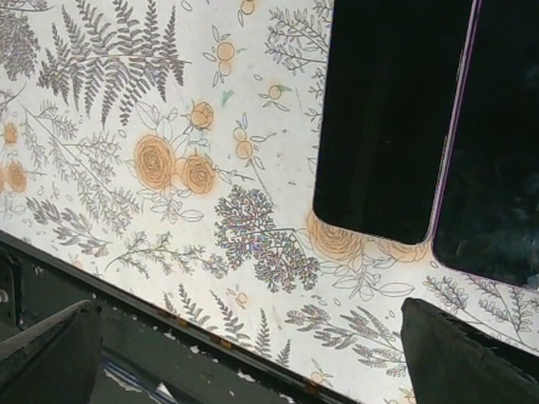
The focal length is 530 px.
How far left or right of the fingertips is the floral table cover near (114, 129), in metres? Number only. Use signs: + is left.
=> 0.104
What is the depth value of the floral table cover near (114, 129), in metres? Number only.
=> 0.393
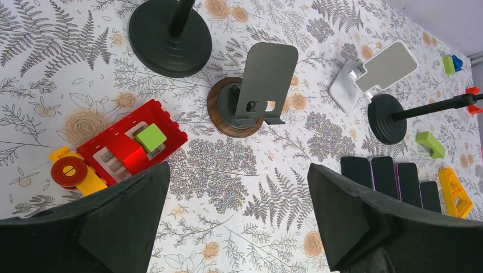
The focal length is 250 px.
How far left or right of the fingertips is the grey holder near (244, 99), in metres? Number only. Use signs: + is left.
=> -0.004
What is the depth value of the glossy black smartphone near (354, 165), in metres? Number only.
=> 0.457
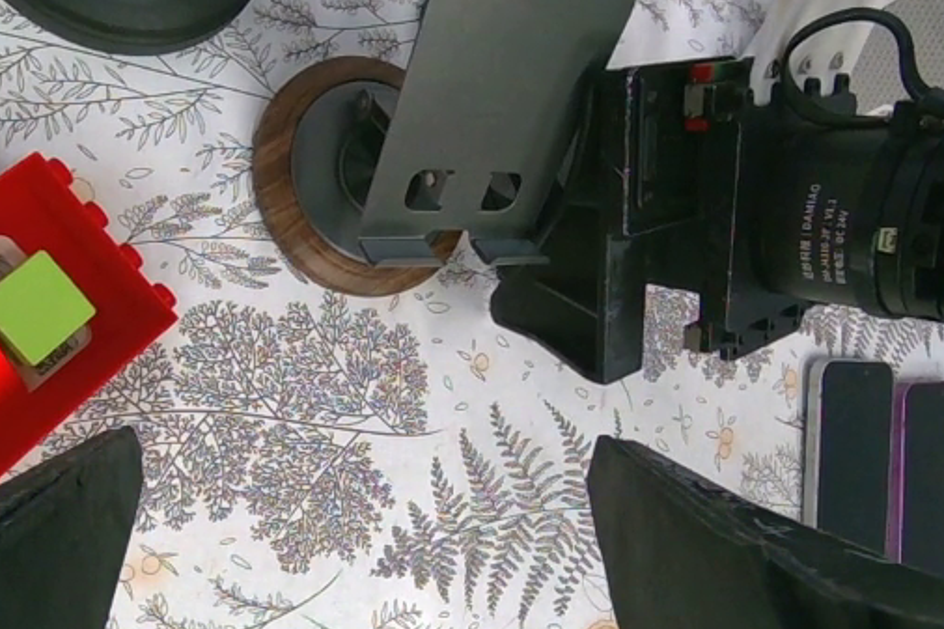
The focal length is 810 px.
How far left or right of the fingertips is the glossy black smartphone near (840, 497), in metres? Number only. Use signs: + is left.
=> -0.269
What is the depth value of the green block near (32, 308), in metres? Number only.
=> 0.235
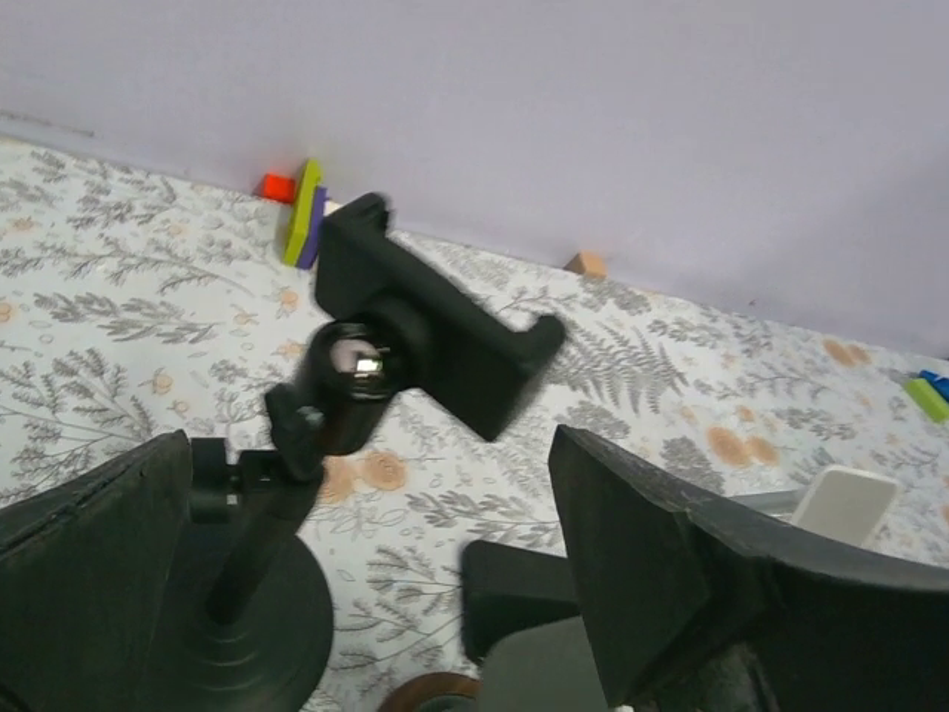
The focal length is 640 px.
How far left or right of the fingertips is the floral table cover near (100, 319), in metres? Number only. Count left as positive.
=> 0.168
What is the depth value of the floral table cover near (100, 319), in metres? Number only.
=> 0.386
